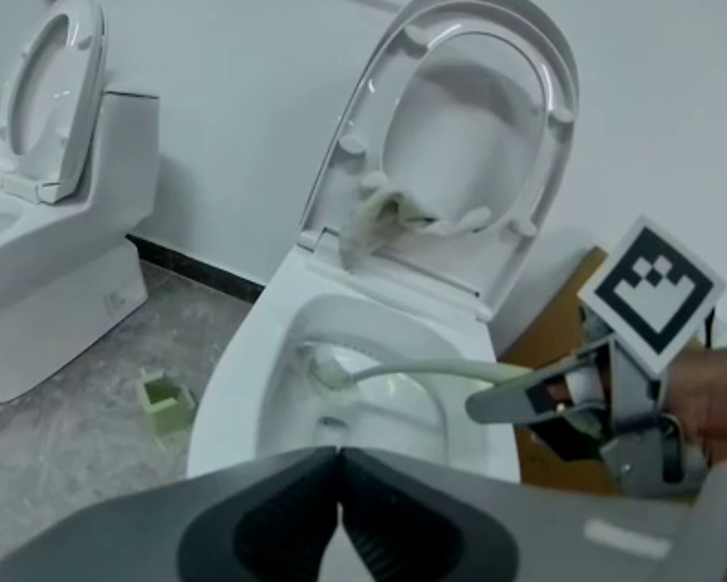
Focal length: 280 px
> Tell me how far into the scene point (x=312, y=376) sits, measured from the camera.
45.9 cm
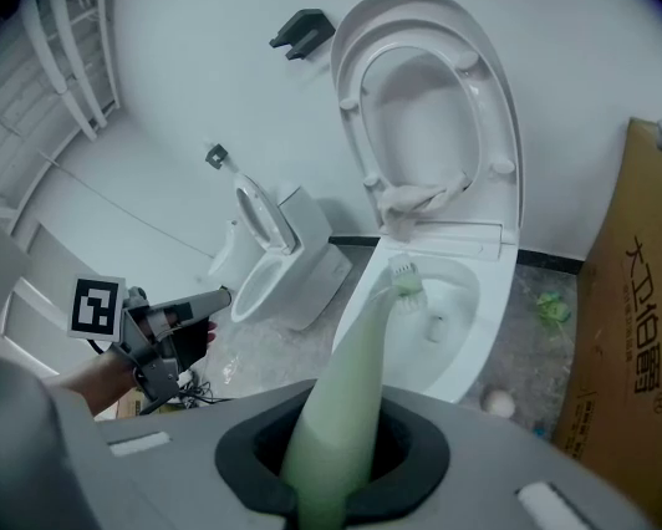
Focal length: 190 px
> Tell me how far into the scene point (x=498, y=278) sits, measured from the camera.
31.3 cm
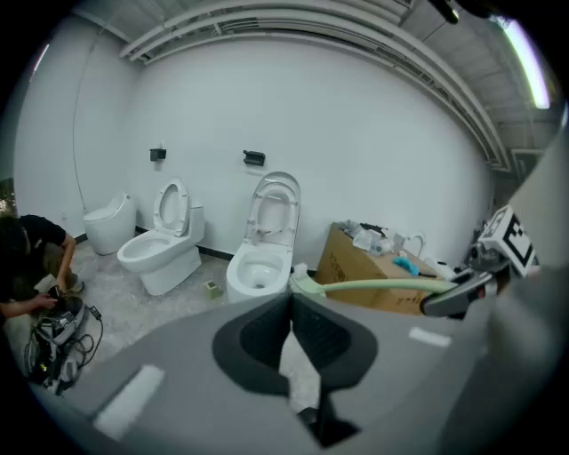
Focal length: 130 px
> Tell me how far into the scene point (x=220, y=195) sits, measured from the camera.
118.8 cm
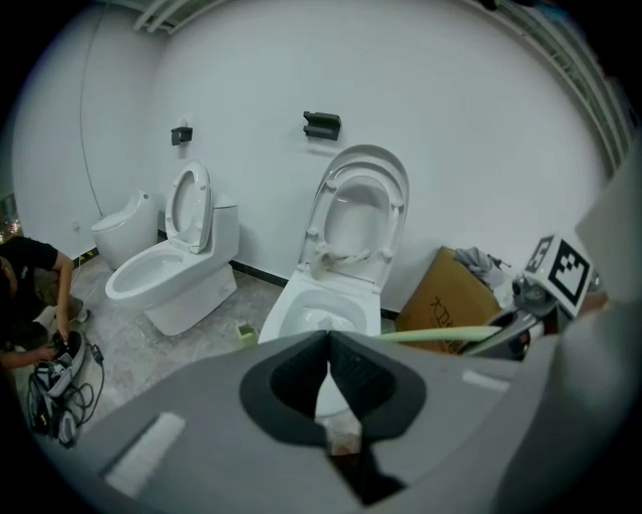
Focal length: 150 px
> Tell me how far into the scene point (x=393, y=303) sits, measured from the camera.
100.6 cm
